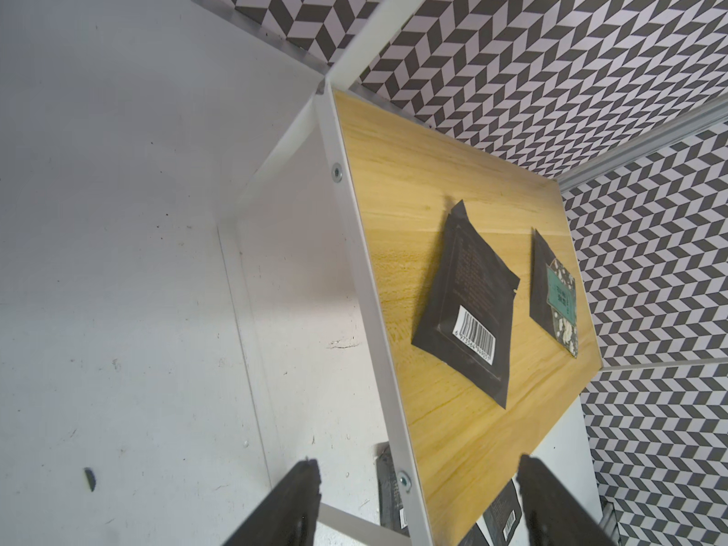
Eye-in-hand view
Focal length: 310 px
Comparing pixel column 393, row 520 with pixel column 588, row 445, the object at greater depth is pixel column 588, row 445.
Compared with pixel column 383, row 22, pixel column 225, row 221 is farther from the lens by 0.14 metres.
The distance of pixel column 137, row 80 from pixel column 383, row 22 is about 0.22 metres.
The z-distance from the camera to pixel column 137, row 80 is 0.26 metres.
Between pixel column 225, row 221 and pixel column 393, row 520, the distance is 0.31 metres.
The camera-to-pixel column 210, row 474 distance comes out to 0.22 metres.
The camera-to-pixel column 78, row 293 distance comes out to 0.21 metres.
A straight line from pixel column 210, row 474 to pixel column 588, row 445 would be 0.77 metres long.
